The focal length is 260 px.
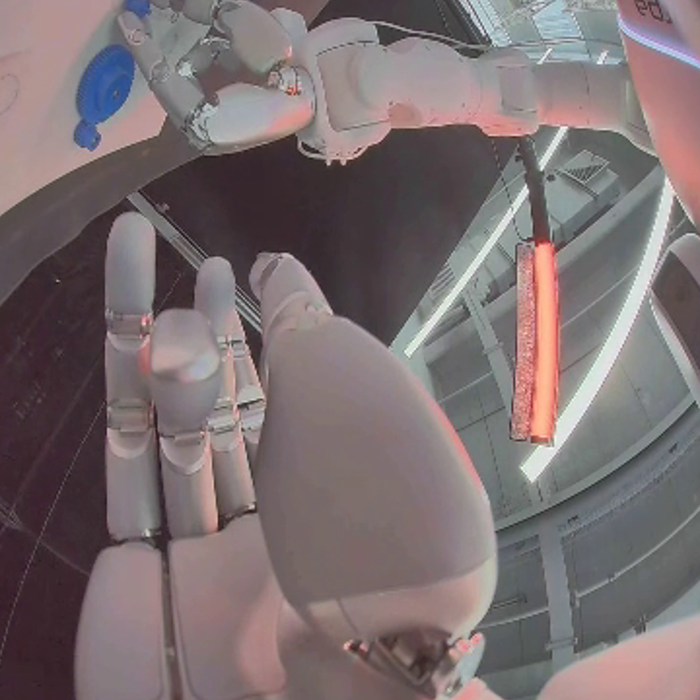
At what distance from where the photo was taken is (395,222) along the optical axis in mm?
1271

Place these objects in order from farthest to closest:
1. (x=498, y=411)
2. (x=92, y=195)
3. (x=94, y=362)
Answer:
1. (x=498, y=411)
2. (x=94, y=362)
3. (x=92, y=195)

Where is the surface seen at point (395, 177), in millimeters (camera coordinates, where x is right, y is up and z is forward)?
(237, 658, 1167)

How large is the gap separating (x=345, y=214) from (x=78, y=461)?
128.5 centimetres

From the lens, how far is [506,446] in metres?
2.451

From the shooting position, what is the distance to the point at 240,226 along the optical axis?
1.072 metres

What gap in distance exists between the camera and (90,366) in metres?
0.521

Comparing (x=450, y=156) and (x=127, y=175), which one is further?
(x=450, y=156)

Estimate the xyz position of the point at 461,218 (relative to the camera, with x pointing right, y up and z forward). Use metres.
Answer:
(0.644, 0.582, 1.364)

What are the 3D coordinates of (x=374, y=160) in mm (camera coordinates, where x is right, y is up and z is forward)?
(132, 697, 1102)

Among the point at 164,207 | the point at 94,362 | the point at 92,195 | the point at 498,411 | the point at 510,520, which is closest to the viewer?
the point at 92,195

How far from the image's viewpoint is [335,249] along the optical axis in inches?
49.57

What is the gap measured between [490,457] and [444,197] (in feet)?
7.377

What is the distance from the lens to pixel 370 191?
116.7 centimetres

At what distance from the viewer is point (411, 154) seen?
44.55 inches

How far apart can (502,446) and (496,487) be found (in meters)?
0.341

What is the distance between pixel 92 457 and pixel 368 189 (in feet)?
4.450

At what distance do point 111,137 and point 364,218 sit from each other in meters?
1.147

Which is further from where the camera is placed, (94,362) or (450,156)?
(450,156)

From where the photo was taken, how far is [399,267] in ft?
4.583

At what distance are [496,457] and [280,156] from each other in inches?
112.32

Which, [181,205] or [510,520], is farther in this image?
[510,520]

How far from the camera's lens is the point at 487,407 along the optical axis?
272.9cm
